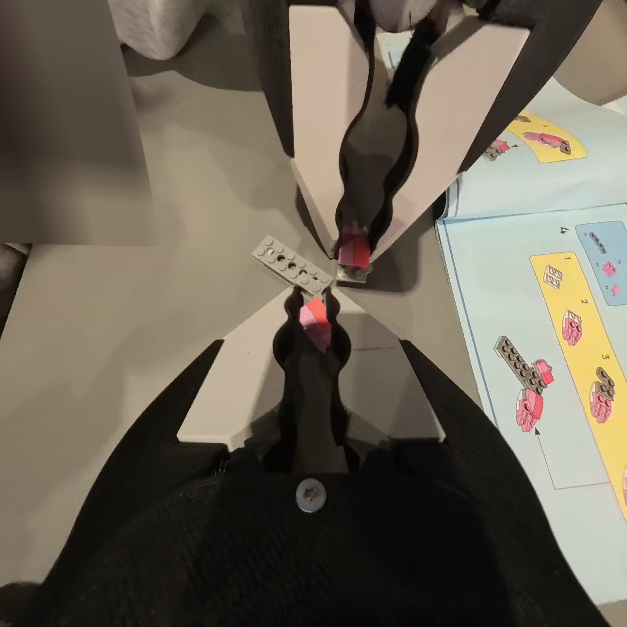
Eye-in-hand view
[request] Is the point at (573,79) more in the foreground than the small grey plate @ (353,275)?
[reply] no
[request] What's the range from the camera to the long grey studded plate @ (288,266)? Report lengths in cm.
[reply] 16
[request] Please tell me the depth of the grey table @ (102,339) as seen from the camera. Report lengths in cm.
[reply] 15
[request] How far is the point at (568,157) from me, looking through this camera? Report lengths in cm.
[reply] 15
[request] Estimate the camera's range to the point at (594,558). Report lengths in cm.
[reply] 12
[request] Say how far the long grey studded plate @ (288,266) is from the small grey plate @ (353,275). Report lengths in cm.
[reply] 4
